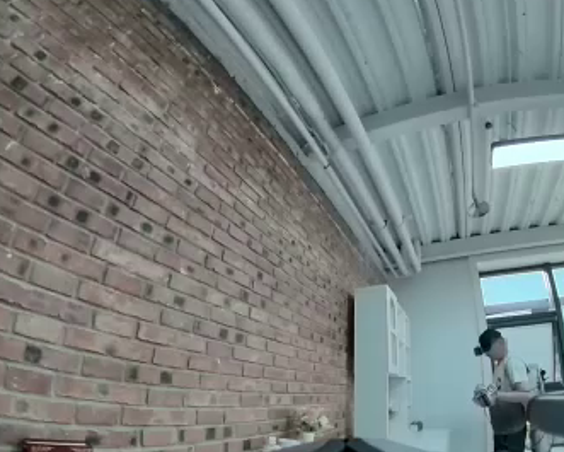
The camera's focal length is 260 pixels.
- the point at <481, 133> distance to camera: 64.5 inches
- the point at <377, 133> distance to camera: 66.5 inches
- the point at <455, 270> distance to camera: 99.3 inches
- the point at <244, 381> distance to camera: 33.9 inches
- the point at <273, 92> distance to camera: 53.4 inches
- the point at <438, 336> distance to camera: 86.2 inches
